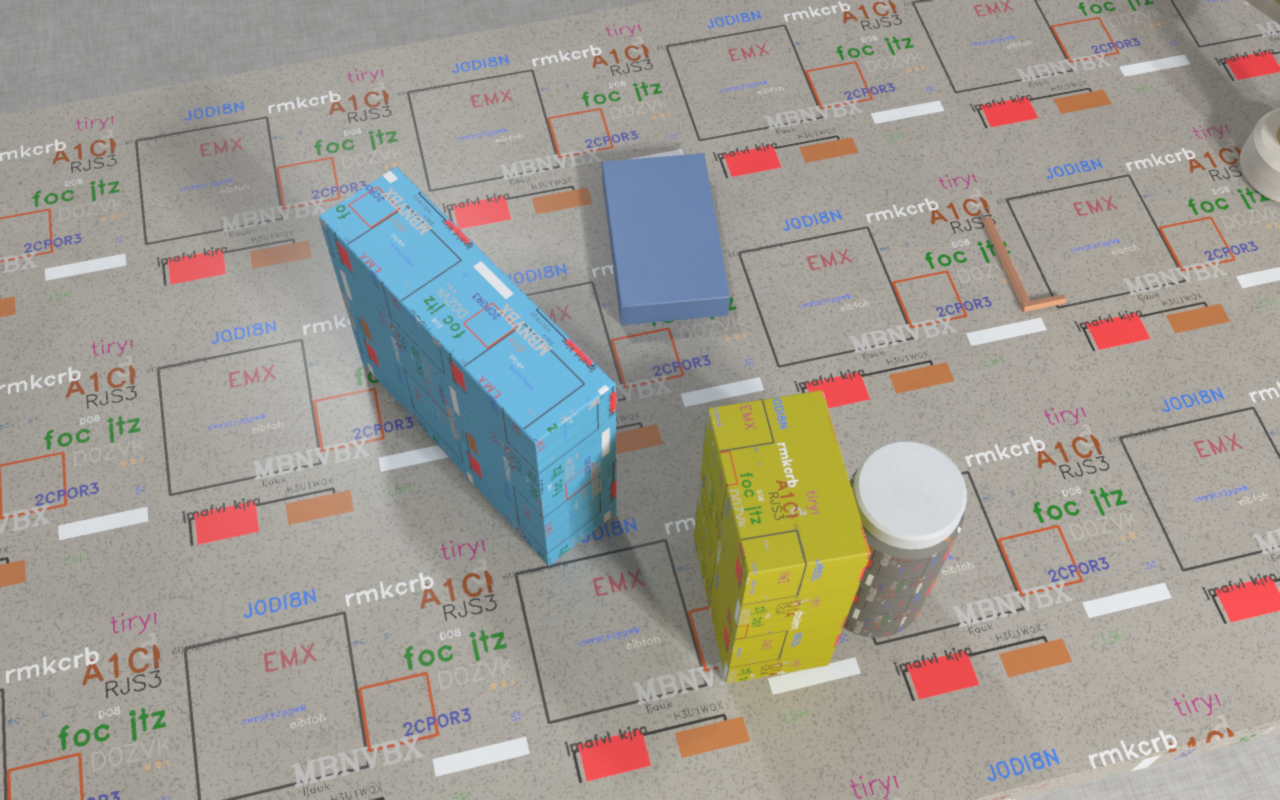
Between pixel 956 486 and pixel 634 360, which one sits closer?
pixel 956 486

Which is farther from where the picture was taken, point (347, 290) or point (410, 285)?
point (347, 290)

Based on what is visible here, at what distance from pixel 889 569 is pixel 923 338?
9.97 inches

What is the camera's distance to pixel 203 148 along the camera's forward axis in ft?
3.483

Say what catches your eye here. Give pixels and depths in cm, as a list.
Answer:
- hex key (1014,275): 100.5 cm

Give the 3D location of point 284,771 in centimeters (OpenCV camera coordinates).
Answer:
(-20.8, 21.7, 83.0)

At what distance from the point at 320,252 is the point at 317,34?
1124 millimetres

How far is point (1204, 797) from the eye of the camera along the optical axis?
150.3 cm

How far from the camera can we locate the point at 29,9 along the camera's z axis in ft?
6.723

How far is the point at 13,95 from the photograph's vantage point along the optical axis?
1968 mm

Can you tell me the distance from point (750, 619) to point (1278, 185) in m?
0.556

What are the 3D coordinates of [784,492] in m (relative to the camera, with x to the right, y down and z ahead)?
(0.075, 0.048, 0.736)

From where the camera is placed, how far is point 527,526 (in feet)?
2.876

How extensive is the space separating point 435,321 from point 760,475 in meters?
0.202

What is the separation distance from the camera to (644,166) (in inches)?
40.46

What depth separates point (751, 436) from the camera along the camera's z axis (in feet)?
2.467

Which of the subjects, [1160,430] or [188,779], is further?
[1160,430]

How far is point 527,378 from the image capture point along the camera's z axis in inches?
30.43
